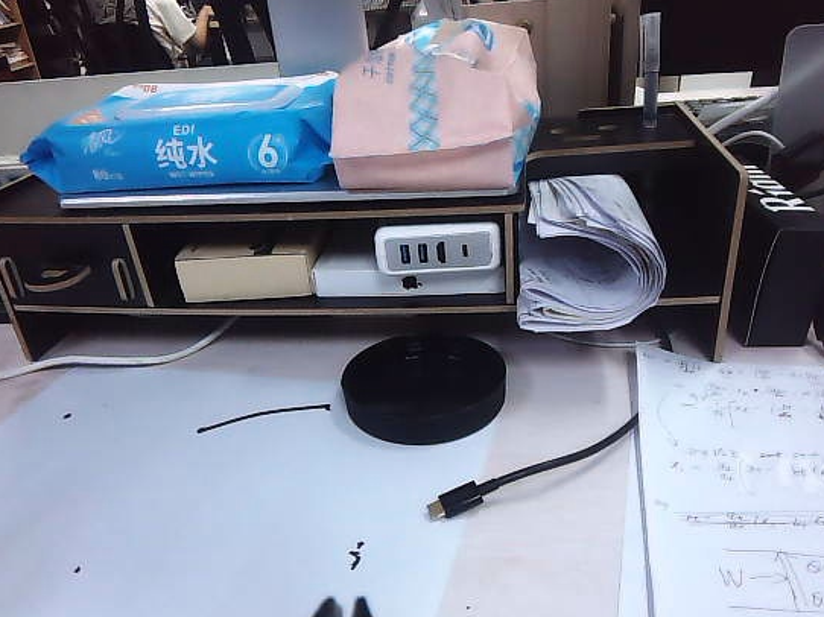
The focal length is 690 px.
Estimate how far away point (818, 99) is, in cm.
59.0
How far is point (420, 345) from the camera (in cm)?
45.1
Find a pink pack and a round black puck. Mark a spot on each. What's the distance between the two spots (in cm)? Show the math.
Pink pack: pixel (438, 108), depth: about 39.8 cm
Round black puck: pixel (417, 389), depth: about 41.6 cm
Difference in the image plane: about 16.4 cm
Depth difference = 41.6 - 39.8 = 1.8 cm
Distance = sqrt(difference in the image plane^2 + depth difference^2) = sqrt(16.4^2 + 1.8^2) = 16.5 cm
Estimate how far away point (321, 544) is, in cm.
32.5
